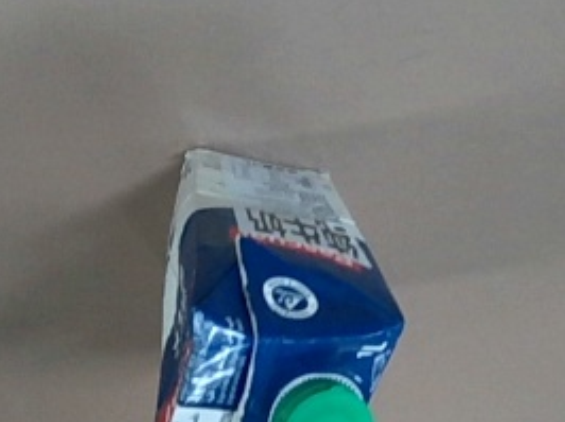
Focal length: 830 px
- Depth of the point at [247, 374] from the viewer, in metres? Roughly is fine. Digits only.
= 0.24
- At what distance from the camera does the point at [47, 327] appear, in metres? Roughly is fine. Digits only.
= 0.44
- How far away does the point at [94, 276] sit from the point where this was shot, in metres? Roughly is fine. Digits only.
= 0.43
